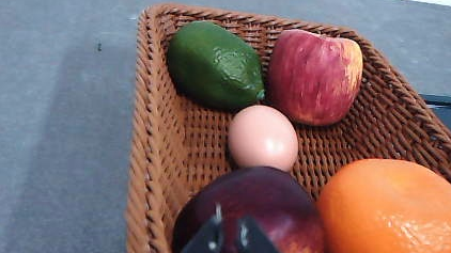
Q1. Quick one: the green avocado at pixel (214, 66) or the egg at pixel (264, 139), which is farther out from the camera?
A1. I think the green avocado.

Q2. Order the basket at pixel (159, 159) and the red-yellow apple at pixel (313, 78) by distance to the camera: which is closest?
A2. The basket is closest.

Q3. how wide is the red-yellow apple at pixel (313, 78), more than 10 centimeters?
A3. no

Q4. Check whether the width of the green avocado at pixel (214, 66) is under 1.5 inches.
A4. no

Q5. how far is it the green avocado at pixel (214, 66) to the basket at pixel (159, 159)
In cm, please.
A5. ~13.3 centimeters

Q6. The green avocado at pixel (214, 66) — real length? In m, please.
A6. Roughly 0.083 meters at its longest.

